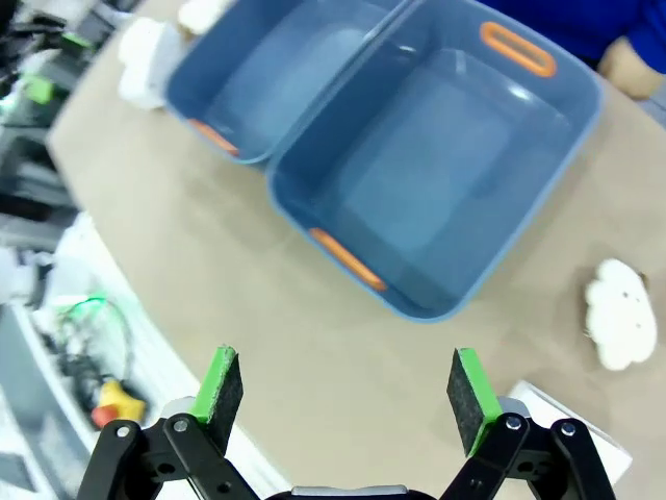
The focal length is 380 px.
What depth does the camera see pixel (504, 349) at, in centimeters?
approx. 33.3 cm
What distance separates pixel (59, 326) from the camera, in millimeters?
approx. 710 mm
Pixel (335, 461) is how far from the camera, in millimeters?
approx. 372 mm
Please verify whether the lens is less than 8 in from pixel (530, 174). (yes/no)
no
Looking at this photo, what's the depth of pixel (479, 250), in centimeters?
approx. 34.5 cm
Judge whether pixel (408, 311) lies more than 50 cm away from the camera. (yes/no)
no
